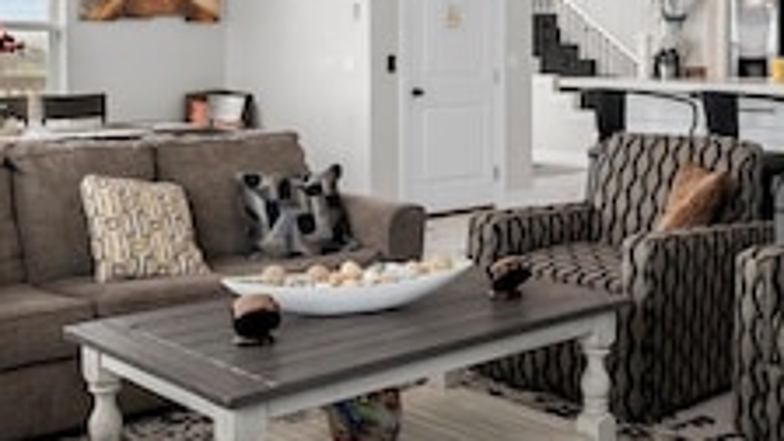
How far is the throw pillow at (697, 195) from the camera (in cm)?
412.9
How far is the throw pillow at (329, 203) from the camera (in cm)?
442.6
